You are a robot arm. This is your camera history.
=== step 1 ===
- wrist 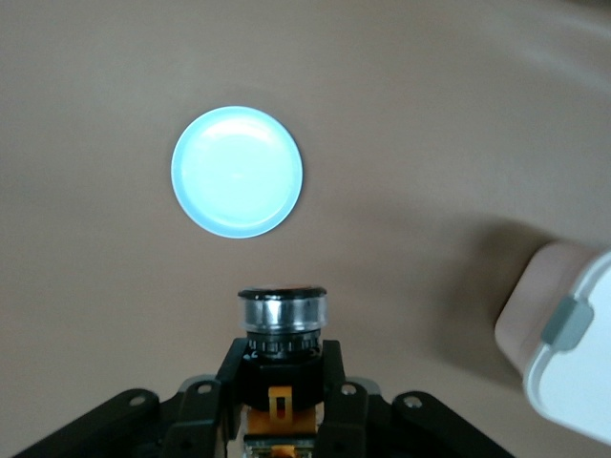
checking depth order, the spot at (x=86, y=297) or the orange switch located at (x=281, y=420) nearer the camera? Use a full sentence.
Weighing the spot at (x=86, y=297) against the orange switch located at (x=281, y=420) for camera distance, the nearer is the orange switch located at (x=281, y=420).

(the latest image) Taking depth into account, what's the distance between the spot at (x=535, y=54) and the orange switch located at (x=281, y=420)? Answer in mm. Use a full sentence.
The estimated distance from the orange switch located at (x=281, y=420) to the spot at (x=535, y=54) is 597 mm.

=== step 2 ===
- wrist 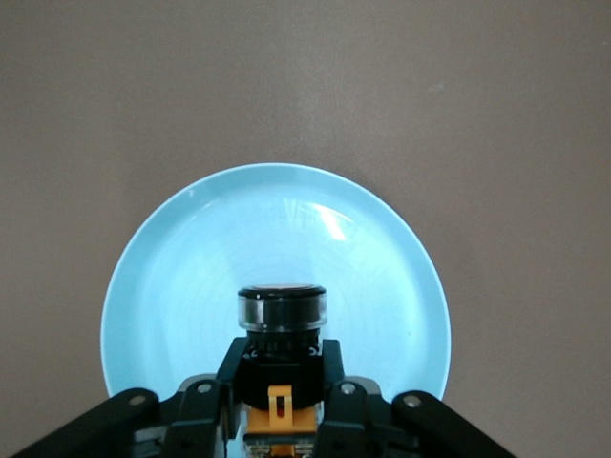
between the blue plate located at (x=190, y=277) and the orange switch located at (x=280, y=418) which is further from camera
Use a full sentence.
Of the pair the blue plate located at (x=190, y=277) and the orange switch located at (x=280, y=418), the one farther out is the blue plate.

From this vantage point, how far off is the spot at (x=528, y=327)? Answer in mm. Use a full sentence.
Seen from the camera, the spot at (x=528, y=327) lies at a depth of 208 mm.

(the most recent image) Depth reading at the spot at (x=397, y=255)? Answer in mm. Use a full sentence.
Along the camera's viewing axis, the spot at (x=397, y=255) is 204 mm out.

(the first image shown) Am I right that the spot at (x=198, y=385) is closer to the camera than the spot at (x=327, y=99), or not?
yes

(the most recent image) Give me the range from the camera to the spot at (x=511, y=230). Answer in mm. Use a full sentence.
From the lens, the spot at (x=511, y=230) is about 211 mm away.

